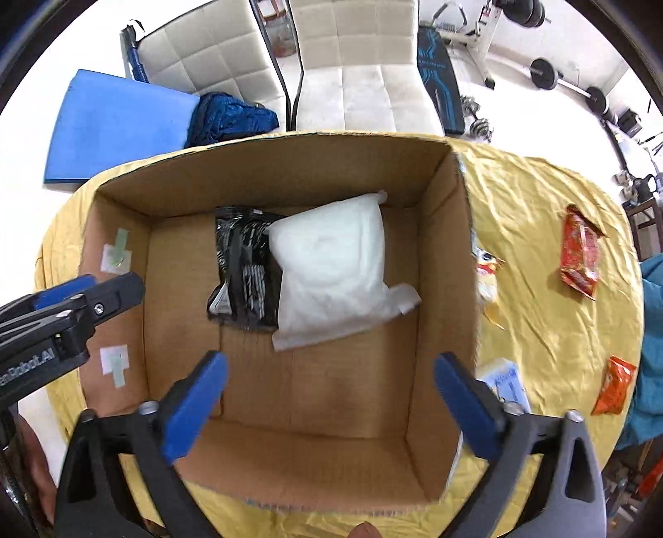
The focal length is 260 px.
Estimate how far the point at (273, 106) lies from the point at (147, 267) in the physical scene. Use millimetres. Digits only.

653

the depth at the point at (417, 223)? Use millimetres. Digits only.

234

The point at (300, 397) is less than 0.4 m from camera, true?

yep

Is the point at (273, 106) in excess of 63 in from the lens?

nope

